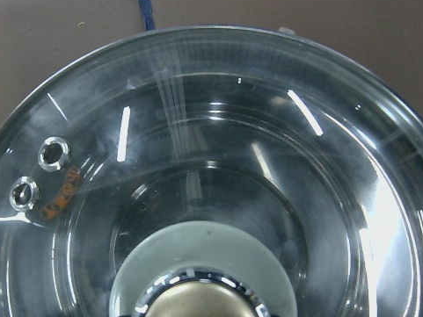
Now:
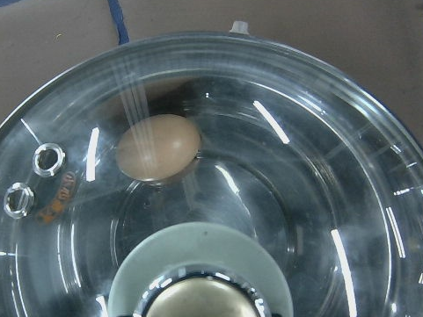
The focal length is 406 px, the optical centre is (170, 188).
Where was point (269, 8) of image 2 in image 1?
[309, 15]
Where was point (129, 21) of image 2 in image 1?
[158, 15]
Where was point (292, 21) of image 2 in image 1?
[332, 31]
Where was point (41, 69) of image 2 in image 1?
[59, 58]
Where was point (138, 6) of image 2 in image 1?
[169, 0]
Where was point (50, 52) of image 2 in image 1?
[70, 40]
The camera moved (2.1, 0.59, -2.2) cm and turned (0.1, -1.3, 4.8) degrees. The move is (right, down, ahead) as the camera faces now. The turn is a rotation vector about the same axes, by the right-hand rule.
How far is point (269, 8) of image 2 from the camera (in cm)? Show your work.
Same point in image 1: (309, 15)
Lens distortion: small
Without the rotation = (309, 15) rotated by (-0.1, 1.3, -4.8) degrees = (304, 3)
Shift in x = 304 − 269 = 35 px
Pixels from centre = 304 − 170 = 134 px
Depth = (focal length × move right − pixels from centre × move ahead) ÷ shift = (406 × 2.1 − 134 × (-2.2)) ÷ 35 = (852.6 − (-294.8)) ÷ 35 = 1147.4 ÷ 35 = 32.8 cm
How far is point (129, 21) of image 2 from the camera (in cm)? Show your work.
Same point in image 1: (158, 15)
Lens distortion: small
Without the rotation = (158, 15) rotated by (-0.1, 1.3, -4.8) degrees = (153, 17)
Shift in x = 153 − 129 = 24 px
Pixels from centre = 153 − 170 = -17 px
Depth = (focal length × move right − pixels from centre × move ahead) ÷ shift = (406 × 2.1 − (-17) × (-2.2)) ÷ 24 = (852.6 − 37.4) ÷ 24 = 815.2 ÷ 24 = 34.0 cm
